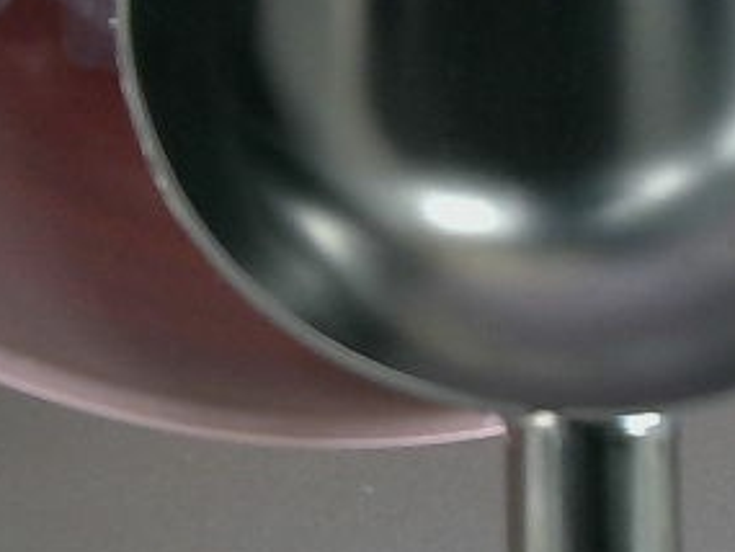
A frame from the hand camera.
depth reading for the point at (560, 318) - 113 mm.
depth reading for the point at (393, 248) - 119 mm.
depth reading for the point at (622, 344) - 110 mm.
